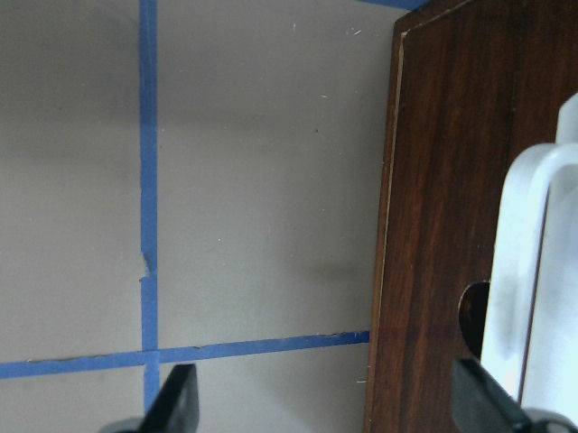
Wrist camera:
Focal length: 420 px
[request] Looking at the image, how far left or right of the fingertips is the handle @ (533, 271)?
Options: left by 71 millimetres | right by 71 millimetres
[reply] right by 71 millimetres
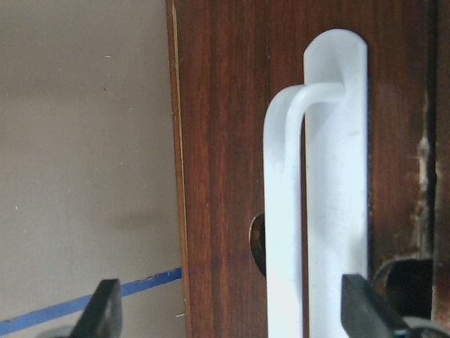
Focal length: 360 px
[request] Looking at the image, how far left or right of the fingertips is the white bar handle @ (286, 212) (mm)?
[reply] Right by 19 millimetres
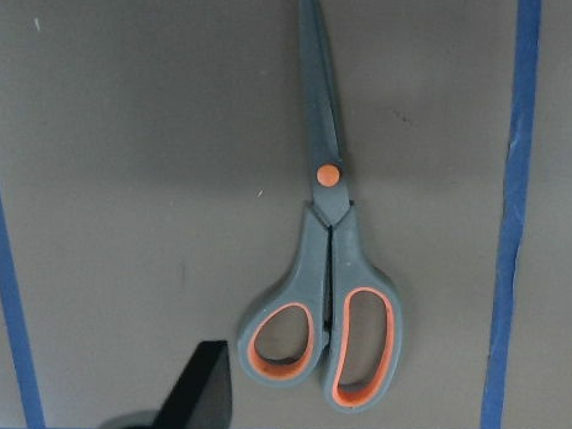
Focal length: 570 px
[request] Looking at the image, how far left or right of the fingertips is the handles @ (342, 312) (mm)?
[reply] Left by 19 millimetres
